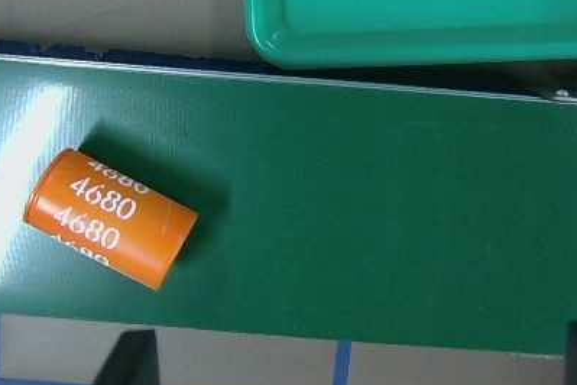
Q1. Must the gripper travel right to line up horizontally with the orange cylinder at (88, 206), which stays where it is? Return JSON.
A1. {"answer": false}

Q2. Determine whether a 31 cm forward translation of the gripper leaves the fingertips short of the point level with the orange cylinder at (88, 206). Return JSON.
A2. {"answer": false}

